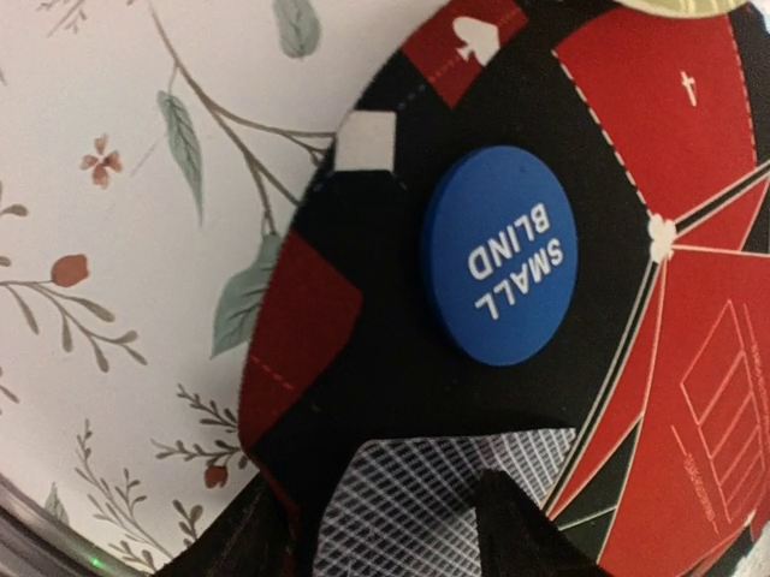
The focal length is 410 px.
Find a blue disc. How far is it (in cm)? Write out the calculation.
Location: (498, 247)
Opposite edges: (492, 148), (508, 364)
Span in the image = sqrt((508 - 492)^2 + (364 - 148)^2) = 217 px
Actual span ≈ 4.9 cm
Depth = focal length * actual span / span in the image = 410 * 4.9 / 217 = 9.3 cm
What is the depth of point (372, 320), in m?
0.09
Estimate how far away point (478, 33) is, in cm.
8.8
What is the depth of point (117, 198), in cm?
7.6
